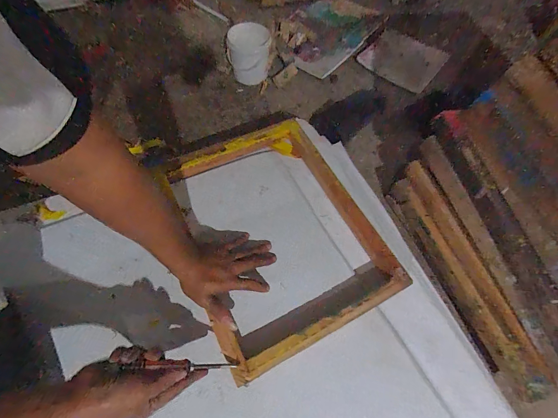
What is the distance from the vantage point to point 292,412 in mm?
477

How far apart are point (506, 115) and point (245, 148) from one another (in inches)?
19.35

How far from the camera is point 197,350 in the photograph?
1.617ft

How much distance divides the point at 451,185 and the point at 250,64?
0.614 m

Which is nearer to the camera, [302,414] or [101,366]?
[101,366]

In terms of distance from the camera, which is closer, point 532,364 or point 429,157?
point 532,364

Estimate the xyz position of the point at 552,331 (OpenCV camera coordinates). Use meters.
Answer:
(0.419, 0.187, 0.447)

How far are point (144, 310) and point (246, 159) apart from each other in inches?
14.81

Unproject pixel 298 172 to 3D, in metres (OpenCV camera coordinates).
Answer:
(0.045, -0.085, 0.672)

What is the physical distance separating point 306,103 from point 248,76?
0.189 metres

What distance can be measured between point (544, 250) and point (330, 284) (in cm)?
34.1

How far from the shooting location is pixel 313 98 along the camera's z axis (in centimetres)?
88.0

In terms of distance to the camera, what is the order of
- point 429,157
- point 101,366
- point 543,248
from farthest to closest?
point 429,157, point 543,248, point 101,366

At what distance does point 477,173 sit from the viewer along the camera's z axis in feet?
1.755

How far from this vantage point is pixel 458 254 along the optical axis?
0.590 m

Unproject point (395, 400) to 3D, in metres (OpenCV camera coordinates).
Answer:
(0.190, 0.313, 0.476)

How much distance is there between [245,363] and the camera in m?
0.457

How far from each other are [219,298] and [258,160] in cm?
32.8

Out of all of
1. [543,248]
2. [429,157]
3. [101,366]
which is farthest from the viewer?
[429,157]

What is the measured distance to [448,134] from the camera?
22.22 inches

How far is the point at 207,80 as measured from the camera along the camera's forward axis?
0.850m

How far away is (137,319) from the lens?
0.515 meters

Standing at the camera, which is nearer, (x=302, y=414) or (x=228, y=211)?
(x=302, y=414)
